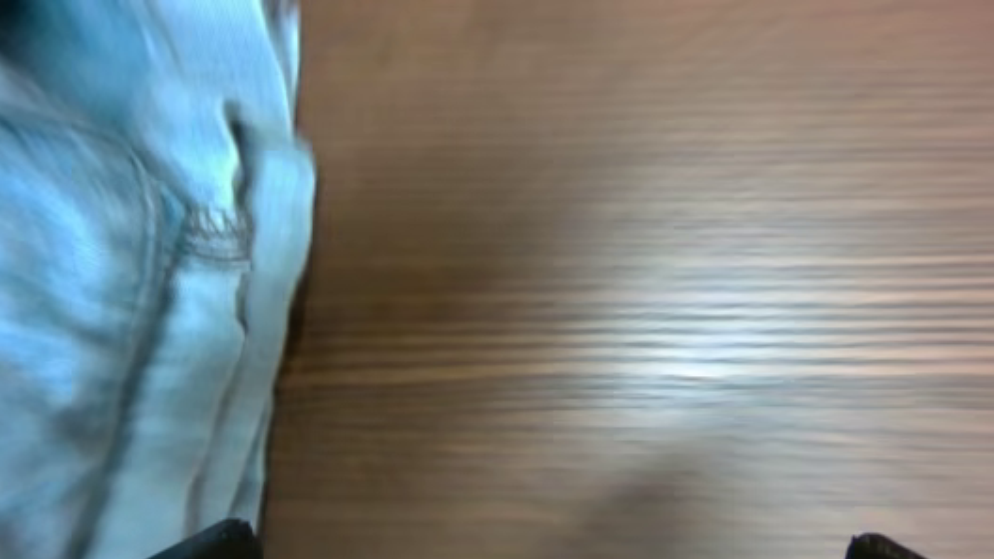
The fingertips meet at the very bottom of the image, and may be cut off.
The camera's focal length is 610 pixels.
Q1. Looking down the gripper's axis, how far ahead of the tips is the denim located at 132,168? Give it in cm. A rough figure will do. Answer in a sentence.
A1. In the pointing direction, the distance still to close between the jaws and the denim located at 132,168 is 7 centimeters.

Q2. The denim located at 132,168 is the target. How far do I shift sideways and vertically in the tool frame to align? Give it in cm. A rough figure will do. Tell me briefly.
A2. Go 9 centimeters to the left and 5 centimeters up.

